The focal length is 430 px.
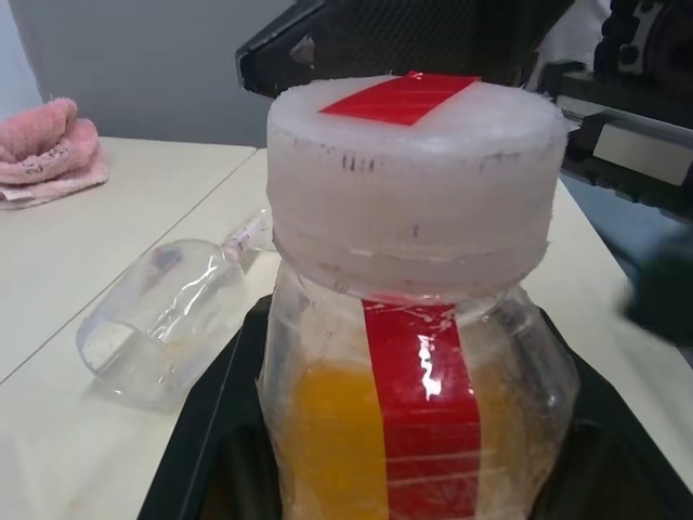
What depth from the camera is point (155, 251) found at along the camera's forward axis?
0.848 ft

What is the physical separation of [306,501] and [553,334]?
0.05 metres

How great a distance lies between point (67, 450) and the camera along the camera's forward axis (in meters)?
0.21

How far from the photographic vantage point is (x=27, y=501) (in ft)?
0.63

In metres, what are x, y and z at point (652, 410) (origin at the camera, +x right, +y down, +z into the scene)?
(0.178, 0.087, 0.246)

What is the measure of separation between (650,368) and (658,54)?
0.809ft

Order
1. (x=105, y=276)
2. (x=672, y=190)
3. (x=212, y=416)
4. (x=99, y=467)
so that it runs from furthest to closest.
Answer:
1. (x=105, y=276)
2. (x=99, y=467)
3. (x=672, y=190)
4. (x=212, y=416)

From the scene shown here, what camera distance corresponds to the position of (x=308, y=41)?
77 mm

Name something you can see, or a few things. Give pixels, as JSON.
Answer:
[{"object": "bottle", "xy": [417, 359]}, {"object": "wine glass", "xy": [164, 326]}]

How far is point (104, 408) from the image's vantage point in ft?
0.78

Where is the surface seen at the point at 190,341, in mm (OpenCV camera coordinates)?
(-91, 47, 249)

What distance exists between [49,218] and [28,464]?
316mm

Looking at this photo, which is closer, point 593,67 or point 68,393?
point 593,67

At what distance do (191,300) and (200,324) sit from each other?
1.6cm

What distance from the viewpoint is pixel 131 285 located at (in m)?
0.23

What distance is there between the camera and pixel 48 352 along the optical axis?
27.5cm

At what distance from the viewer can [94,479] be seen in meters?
0.20

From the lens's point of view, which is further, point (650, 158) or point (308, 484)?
point (650, 158)
